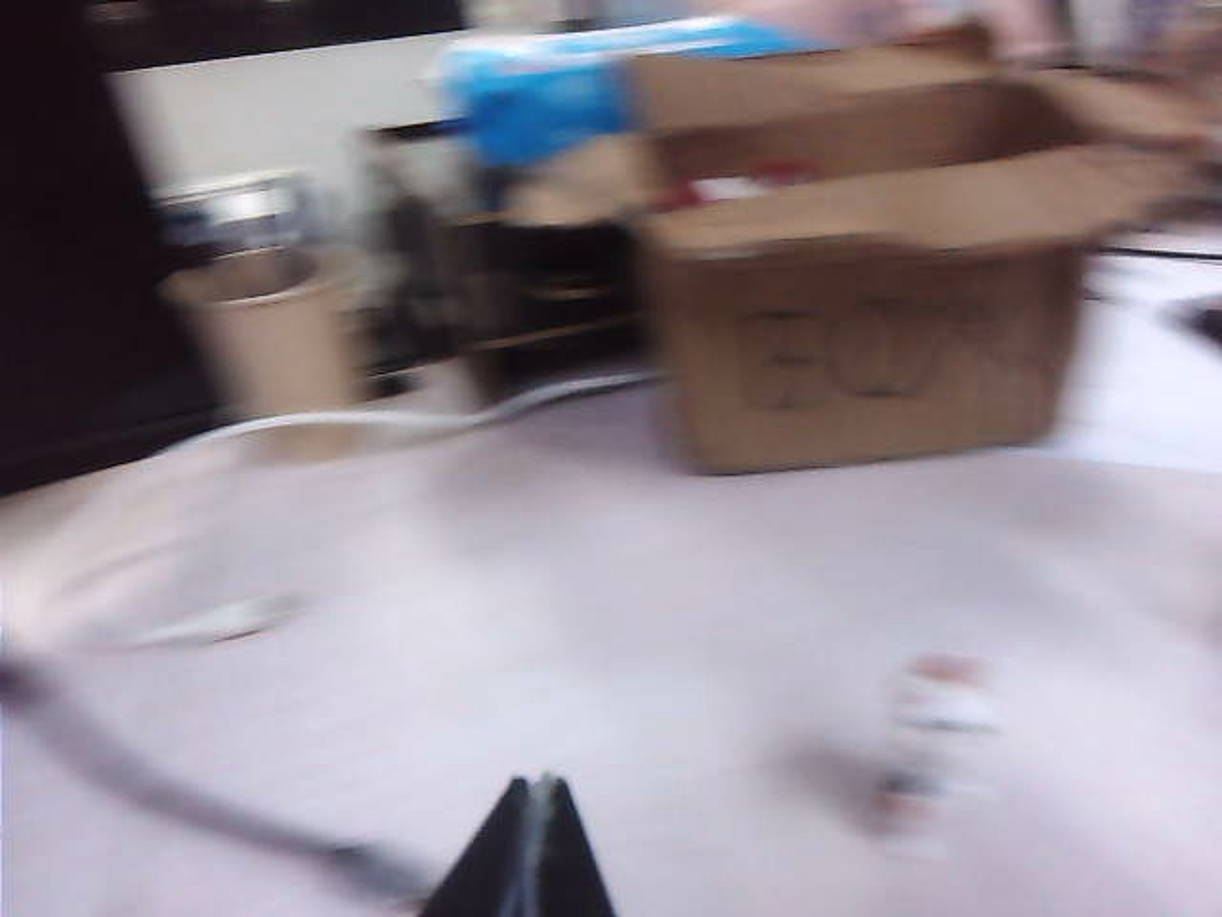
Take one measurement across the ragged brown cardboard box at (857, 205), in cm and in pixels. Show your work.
Real size ≈ 20.5 cm
Opposite edges: (851, 53), (868, 460)
Size in pixels = √((868 − 851)² + (460 − 53)²) = 407 px
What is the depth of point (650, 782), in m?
0.265
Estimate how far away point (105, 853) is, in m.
0.256
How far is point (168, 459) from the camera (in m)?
0.448
